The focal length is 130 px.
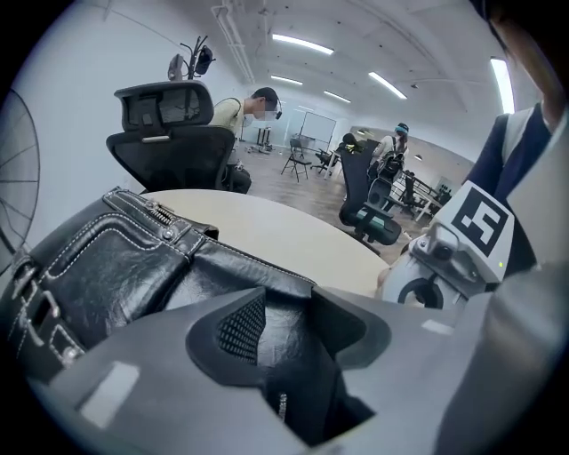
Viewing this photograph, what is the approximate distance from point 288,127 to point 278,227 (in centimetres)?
425.6

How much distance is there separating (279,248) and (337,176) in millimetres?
3515

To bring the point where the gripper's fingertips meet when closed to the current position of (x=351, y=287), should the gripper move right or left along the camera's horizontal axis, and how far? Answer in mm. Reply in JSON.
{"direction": "right", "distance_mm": 124}

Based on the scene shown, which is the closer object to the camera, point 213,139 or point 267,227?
point 267,227

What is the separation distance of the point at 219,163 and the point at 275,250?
0.449 m

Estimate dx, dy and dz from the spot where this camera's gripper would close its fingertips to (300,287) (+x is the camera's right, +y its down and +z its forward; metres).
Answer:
(0.005, 0.002, 0.001)

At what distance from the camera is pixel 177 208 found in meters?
0.279

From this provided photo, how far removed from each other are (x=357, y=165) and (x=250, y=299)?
4.519 feet

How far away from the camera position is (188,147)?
1.200 ft

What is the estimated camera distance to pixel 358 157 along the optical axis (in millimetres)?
1113

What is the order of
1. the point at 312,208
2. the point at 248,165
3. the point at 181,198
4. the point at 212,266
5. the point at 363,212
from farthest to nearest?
the point at 248,165 > the point at 312,208 > the point at 363,212 > the point at 181,198 > the point at 212,266

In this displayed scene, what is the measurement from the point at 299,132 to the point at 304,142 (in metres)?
0.375

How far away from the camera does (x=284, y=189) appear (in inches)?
84.45

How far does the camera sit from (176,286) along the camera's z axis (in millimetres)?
78

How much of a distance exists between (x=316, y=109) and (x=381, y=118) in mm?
2032

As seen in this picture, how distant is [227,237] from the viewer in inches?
10.17

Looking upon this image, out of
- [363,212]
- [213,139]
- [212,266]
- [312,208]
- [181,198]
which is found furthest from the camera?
[312,208]

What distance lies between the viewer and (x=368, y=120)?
3193mm

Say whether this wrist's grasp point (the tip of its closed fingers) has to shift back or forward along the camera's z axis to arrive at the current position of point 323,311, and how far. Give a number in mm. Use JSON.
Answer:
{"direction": "back", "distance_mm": 28}

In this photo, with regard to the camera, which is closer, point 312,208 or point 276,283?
point 276,283

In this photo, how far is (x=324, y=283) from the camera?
232mm

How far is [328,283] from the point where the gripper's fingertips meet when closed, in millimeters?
156

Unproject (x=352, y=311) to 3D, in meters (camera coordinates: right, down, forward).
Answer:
(0.037, 0.047, 0.061)

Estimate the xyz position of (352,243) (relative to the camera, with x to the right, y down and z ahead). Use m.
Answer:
(0.185, 0.053, 0.344)

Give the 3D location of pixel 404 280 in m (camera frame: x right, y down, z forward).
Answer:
(0.126, 0.059, 0.108)

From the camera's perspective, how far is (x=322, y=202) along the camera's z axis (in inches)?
82.94

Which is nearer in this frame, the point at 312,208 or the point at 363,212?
the point at 363,212
